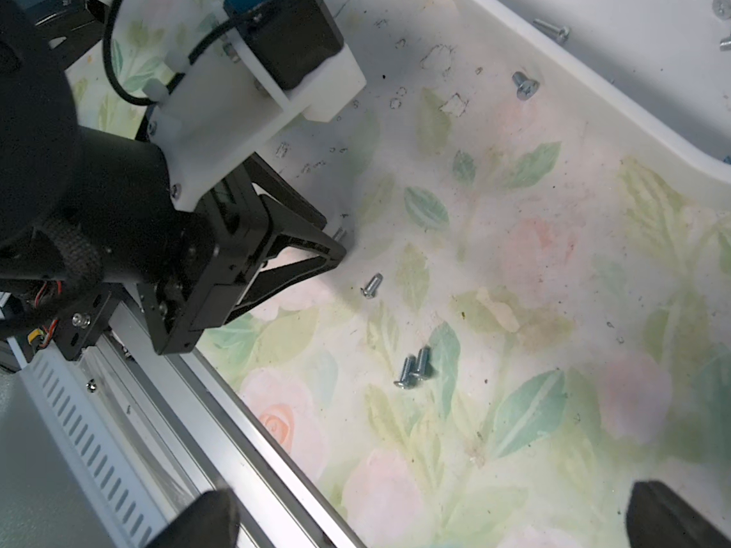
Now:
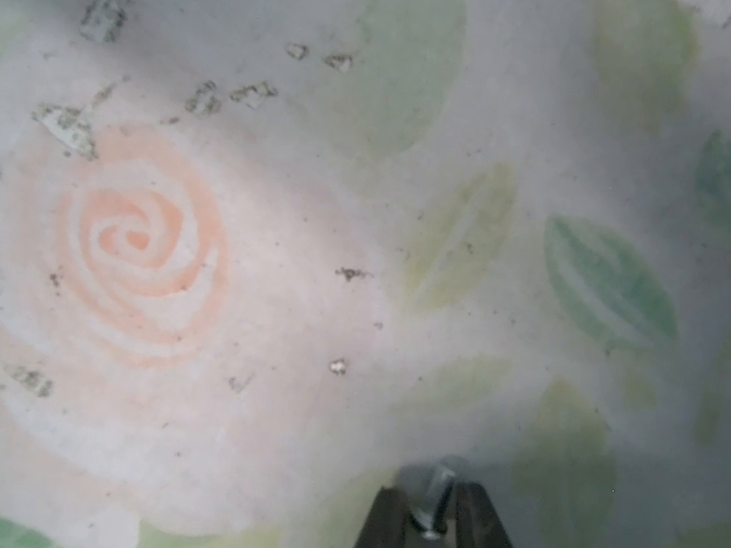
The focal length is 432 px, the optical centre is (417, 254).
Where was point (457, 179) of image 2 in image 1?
[376, 180]
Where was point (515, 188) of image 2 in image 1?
[394, 180]
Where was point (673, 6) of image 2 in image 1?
[443, 113]
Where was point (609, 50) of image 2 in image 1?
[423, 131]
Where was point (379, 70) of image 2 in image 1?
[354, 151]
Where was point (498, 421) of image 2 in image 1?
[389, 260]
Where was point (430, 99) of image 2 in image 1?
[369, 157]
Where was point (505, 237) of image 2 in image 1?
[391, 196]
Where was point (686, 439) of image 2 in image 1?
[454, 259]
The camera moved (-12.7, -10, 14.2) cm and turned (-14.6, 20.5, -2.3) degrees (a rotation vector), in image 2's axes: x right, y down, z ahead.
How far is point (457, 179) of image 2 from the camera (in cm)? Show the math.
Same point in image 1: (376, 180)
Lens distortion: small
With the camera's turn undone = (376, 180) rotated by (14.6, -20.5, 2.3) degrees = (201, 36)
Parallax in x = 201 − 457 = -256 px
Pixels from centre = 201 − 417 = -216 px
Depth = (focal length × move right − pixels from centre × move ahead) ÷ parallax = (432 × (-12.7) − (-216) × 14.2) ÷ (-256) = (-5486.4 − (-3067.2)) ÷ (-256) = -2419.2 ÷ (-256) = 9.4 cm
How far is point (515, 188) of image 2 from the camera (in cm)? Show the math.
Same point in image 1: (394, 180)
Lens distortion: small
With the camera's turn undone = (394, 180) rotated by (14.6, -20.5, 2.3) degrees = (224, 40)
Parallax in x = 224 − 515 = -291 px
Pixels from centre = 224 − 417 = -193 px
Depth = (focal length × move right − pixels from centre × move ahead) ÷ parallax = (432 × (-12.7) − (-193) × 14.2) ÷ (-291) = (-5486.4 − (-2740.6)) ÷ (-291) = -2745.8 ÷ (-291) = 9.4 cm
